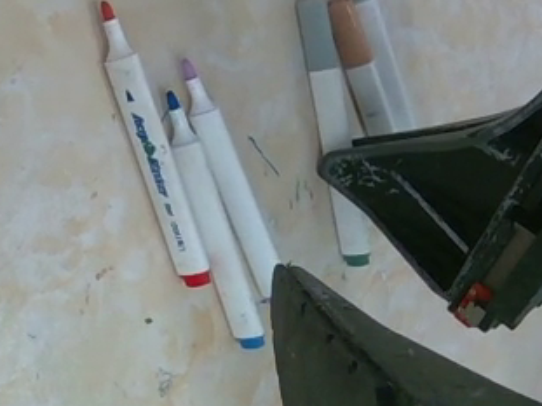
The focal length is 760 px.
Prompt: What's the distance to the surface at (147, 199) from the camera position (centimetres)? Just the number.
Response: 27.9

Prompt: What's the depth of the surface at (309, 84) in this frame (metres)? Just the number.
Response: 0.338

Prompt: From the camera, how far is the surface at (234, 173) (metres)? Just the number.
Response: 0.295

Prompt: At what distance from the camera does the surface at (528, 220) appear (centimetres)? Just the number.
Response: 27.4

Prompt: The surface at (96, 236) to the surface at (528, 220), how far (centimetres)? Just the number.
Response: 14.6

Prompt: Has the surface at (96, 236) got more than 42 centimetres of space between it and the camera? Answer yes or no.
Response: no

